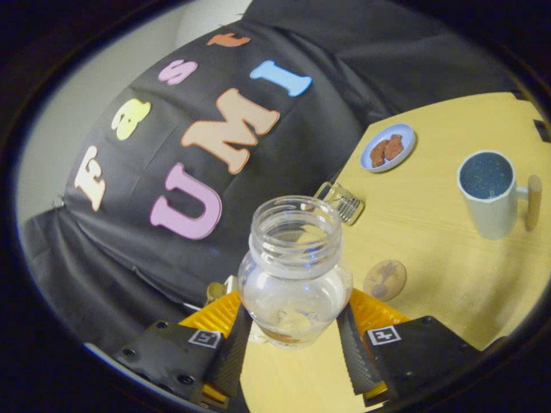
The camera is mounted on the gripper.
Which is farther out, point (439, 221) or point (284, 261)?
Point (439, 221).

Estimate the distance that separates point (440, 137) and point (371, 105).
Approx. 67.4 centimetres.

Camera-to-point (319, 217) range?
Approx. 9.2 centimetres.

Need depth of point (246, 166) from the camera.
Approx. 74.3 centimetres.

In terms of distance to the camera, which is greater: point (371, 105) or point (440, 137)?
Point (371, 105).

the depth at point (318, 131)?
Approx. 76.6 centimetres.

